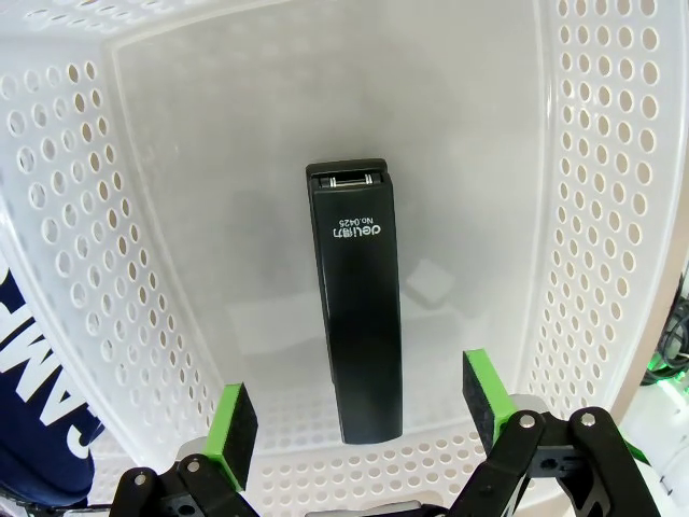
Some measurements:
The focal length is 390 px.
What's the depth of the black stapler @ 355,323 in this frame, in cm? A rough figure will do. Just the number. 14
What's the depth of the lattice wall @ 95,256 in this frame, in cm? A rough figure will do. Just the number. 12
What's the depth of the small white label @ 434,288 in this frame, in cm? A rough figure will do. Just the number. 19
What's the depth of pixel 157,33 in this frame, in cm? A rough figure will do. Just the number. 12
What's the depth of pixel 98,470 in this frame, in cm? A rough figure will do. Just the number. 24
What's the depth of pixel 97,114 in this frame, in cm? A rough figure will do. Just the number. 12
